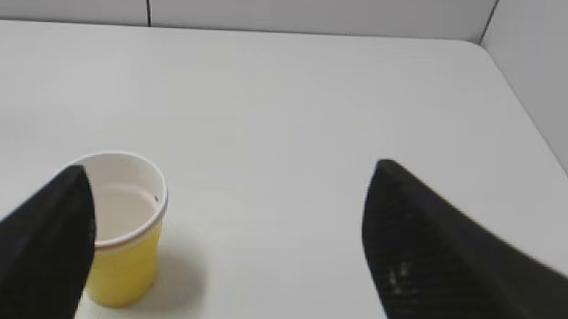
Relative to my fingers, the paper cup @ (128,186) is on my left.
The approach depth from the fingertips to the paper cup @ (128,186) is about 0.18 meters.
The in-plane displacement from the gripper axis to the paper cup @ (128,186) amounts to 0.06 meters to the left and 0.11 meters down.
